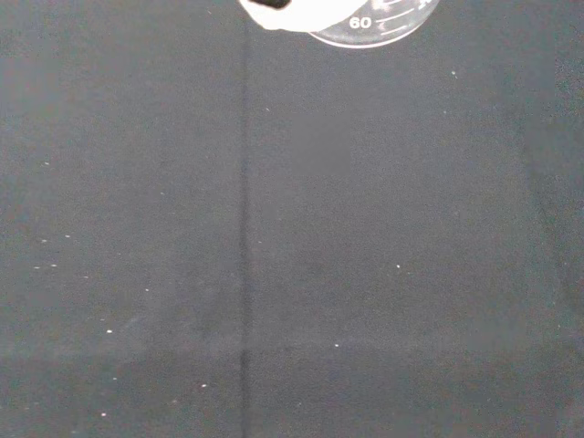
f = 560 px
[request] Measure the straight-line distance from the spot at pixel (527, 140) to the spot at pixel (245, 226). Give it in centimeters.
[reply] Estimated: 23.9 centimeters.
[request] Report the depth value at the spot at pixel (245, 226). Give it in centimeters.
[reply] Depth: 40.9 centimeters.
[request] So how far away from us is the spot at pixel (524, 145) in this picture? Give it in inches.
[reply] Depth: 17.8 inches.
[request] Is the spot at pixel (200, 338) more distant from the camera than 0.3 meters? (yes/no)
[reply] Yes
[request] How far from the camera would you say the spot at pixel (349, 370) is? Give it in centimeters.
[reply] I'd estimate 36.1 centimeters.
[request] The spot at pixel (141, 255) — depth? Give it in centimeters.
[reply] It's 39.6 centimeters away.
